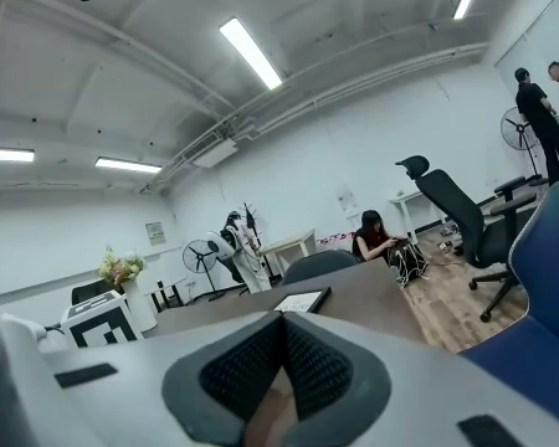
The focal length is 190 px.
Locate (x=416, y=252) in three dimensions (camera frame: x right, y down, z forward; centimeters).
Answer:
(130.5, 29.0, 154.4)

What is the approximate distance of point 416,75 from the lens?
2317 millimetres

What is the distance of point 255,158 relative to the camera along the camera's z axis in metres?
3.589

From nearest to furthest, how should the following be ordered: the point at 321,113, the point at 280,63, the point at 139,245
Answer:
the point at 280,63 → the point at 321,113 → the point at 139,245

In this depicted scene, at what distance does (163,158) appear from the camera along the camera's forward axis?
3.344 meters

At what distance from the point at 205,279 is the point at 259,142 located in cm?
333.8

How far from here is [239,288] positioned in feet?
12.943

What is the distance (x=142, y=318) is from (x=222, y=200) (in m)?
3.480

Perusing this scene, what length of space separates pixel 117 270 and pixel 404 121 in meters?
3.839

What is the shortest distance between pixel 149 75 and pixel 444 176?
3158 millimetres

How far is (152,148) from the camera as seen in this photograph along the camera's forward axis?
307.8 centimetres

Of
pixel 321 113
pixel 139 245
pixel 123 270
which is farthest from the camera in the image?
pixel 139 245

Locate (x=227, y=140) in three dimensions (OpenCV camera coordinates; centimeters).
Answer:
(-92.3, -145.8, 311.0)

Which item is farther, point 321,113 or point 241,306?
point 321,113

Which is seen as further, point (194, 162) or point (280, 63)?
point (194, 162)

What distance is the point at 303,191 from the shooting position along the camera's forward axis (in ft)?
10.785

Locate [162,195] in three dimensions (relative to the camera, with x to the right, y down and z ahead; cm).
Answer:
(-298.7, -68.8, 434.0)

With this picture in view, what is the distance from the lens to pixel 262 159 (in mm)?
3529

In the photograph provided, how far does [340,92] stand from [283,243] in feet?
8.536

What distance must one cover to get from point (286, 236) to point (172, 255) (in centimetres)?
284.6

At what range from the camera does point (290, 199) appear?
339.8 cm

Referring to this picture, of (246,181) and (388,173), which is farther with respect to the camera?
(246,181)

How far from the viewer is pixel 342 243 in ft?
9.122
